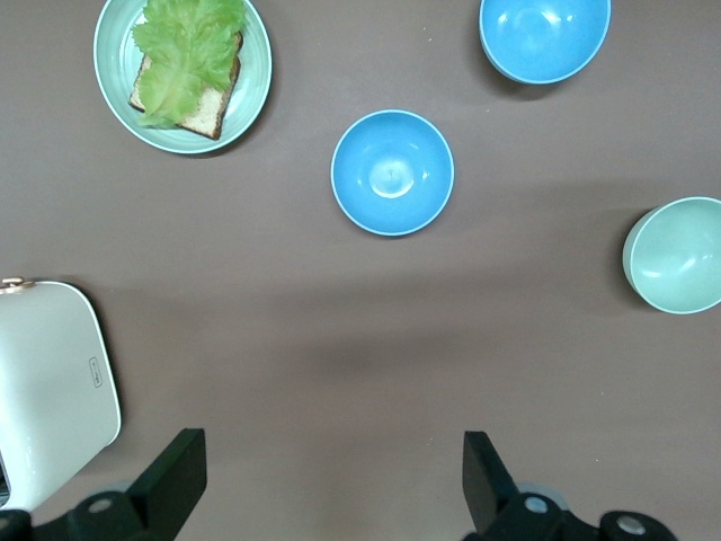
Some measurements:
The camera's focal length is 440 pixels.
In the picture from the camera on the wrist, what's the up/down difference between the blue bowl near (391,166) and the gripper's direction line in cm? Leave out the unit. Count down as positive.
-16

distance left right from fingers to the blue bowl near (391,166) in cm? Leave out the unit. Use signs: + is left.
-4

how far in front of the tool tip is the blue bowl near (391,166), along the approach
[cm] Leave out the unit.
36

